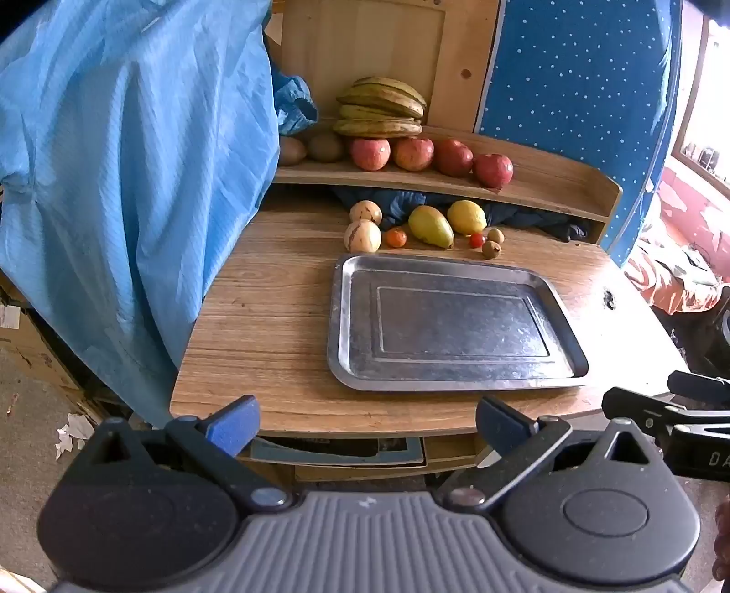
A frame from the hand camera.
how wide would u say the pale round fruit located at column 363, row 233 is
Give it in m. about 0.047 m
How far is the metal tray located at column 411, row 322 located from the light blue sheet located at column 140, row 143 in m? about 0.343 m
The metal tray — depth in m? about 0.370 m
